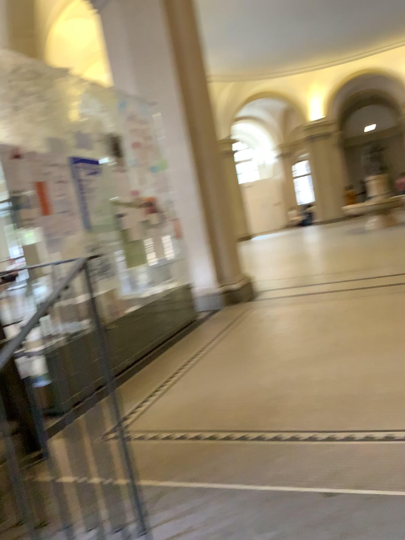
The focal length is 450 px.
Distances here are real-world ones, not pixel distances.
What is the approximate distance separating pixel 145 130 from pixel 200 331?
2.14m

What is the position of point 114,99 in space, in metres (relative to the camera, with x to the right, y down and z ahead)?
(-0.82, -1.55, 4.14)

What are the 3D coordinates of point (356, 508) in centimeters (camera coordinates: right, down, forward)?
(51, 81, 152)

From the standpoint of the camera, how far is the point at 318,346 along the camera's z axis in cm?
330

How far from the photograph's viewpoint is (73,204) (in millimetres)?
3375

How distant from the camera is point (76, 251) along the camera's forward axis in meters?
3.22

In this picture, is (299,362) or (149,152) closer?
(299,362)

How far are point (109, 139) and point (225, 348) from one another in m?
2.07

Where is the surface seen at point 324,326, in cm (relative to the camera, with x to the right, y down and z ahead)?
(101, 49, 375)

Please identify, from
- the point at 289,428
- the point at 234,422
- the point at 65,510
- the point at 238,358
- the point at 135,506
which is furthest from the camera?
the point at 238,358

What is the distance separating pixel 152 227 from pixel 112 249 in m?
0.85

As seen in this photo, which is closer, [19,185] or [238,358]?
[19,185]

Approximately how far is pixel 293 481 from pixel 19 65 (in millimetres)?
2984

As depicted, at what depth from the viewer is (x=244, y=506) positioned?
163 centimetres

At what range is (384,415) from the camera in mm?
2100

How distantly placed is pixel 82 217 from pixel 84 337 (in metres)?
0.92

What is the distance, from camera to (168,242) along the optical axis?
4922 millimetres

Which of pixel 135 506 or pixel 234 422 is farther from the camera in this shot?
pixel 234 422

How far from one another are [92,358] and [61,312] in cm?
43

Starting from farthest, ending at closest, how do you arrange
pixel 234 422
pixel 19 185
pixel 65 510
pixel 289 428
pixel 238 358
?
pixel 238 358, pixel 19 185, pixel 234 422, pixel 289 428, pixel 65 510

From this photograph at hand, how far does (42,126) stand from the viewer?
3.15m

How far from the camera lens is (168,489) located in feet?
5.96

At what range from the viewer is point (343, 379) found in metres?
2.60
